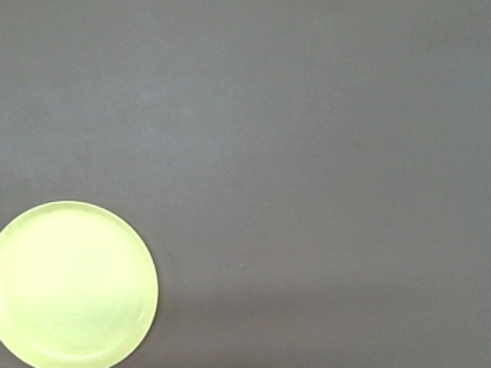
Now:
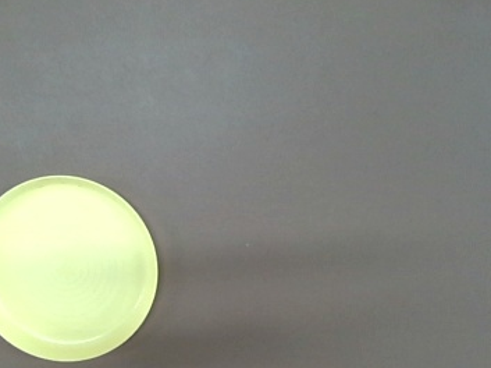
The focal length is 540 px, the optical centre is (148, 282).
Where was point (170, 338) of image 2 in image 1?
[169, 353]
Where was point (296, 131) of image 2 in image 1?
[285, 161]
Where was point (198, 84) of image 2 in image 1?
[194, 118]
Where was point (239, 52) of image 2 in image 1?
[232, 90]
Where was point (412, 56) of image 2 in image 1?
[389, 93]
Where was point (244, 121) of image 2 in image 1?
[237, 152]
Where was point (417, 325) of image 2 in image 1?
[403, 341]
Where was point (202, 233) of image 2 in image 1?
[199, 255]
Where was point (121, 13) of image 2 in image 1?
[125, 55]
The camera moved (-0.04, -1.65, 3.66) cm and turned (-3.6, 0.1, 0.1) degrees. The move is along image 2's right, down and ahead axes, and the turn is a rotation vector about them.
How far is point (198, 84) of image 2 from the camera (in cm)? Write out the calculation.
In image 1: (194, 118)
Lens distortion: small
Corrected for the turn = (194, 118) rotated by (3.6, -0.1, -0.1) degrees = (194, 80)
Shift in x = 194 - 198 = -4 px, too small to triangulate
Estimated depth ~ 50.4 cm
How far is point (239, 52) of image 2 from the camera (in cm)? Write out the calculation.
In image 1: (232, 90)
Lens distortion: small
Corrected for the turn = (232, 90) rotated by (3.6, -0.1, -0.1) degrees = (233, 51)
Shift in x = 233 - 239 = -6 px, too small to triangulate
Estimated depth ~ 49.6 cm
